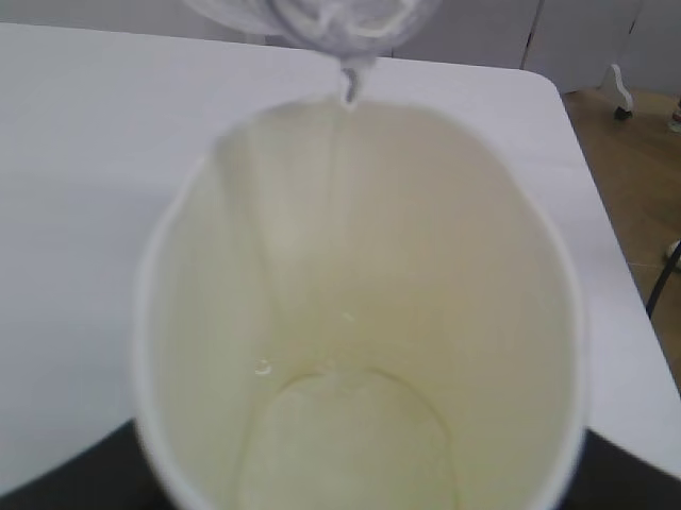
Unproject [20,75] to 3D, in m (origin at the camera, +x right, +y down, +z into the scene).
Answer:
(-0.244, -0.124, 0.403)

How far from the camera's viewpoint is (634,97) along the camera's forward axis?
1.67 m

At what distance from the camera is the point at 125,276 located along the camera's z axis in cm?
26.3

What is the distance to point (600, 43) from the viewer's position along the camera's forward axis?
1.49m

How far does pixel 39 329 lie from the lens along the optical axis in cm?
23.8

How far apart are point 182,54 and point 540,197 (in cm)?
31.0

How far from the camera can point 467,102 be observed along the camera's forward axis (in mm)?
405

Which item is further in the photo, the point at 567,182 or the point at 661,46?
the point at 661,46

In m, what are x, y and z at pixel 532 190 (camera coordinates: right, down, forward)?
(0.118, -0.029, 0.323)

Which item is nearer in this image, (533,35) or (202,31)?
(202,31)

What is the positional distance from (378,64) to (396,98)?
5.6 cm

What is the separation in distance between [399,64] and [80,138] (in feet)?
0.84

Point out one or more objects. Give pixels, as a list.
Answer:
- paper cup [363, 319]

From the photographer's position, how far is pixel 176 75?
1.360 feet

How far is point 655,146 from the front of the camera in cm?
149.5

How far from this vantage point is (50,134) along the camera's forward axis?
34.9 centimetres

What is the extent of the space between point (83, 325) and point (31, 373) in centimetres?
2.8

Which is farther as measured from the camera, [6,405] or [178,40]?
[178,40]
